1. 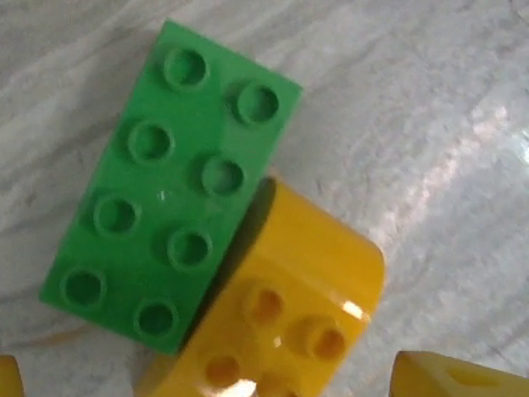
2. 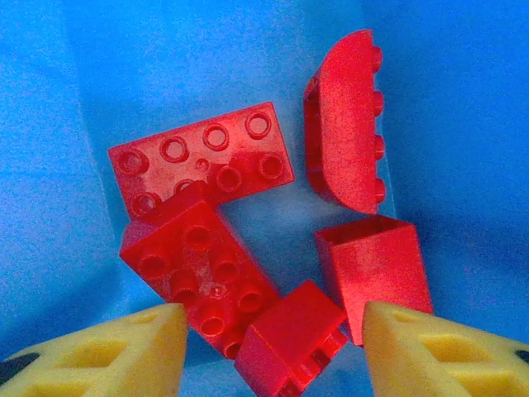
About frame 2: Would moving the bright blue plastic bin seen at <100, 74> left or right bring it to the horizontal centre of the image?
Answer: right
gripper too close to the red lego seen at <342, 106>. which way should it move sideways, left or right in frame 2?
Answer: left
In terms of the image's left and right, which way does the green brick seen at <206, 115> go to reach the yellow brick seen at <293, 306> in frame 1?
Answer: right
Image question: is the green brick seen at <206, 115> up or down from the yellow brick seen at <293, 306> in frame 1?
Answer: up
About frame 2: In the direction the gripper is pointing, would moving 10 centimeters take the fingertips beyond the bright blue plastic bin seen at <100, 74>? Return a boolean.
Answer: True
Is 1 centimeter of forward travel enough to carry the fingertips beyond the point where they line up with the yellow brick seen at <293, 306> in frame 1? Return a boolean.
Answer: False
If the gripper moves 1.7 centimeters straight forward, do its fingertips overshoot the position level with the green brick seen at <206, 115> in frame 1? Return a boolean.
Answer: False
